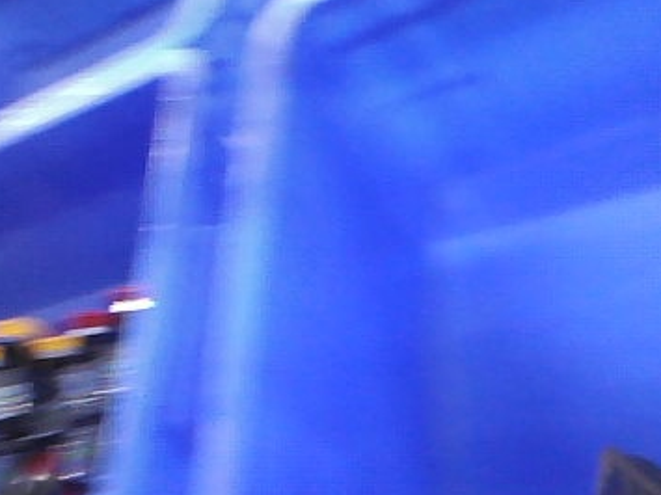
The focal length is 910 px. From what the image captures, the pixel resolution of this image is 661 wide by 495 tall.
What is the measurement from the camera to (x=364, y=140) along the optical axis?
1.614 feet

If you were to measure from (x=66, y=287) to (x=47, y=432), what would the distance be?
12.6 cm

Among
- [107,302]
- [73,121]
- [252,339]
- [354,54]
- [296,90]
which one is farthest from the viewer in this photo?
[107,302]

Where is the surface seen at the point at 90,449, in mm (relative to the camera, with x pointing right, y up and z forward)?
(-155, -130, 583)

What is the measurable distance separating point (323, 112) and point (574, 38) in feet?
0.42

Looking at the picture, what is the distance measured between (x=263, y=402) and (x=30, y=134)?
0.29m

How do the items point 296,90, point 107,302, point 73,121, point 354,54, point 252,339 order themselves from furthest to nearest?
1. point 107,302
2. point 73,121
3. point 354,54
4. point 296,90
5. point 252,339

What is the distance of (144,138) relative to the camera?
545 millimetres

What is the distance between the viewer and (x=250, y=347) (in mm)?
352

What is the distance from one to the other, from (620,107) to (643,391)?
0.514 feet

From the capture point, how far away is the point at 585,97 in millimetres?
491

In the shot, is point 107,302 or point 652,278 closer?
point 652,278

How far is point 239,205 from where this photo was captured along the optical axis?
400 millimetres

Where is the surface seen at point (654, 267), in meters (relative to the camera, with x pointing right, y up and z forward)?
(0.160, -0.010, 0.460)

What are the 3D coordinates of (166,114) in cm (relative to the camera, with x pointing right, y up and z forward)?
(-9.4, 7.6, 52.6)

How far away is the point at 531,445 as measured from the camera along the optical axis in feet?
1.47

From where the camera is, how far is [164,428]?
0.37 m

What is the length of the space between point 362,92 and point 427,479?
203 millimetres

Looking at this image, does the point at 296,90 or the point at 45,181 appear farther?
the point at 45,181

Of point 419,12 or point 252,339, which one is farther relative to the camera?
point 419,12

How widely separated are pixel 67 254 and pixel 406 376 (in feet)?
1.01

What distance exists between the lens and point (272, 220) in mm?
391

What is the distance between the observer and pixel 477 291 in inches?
20.00
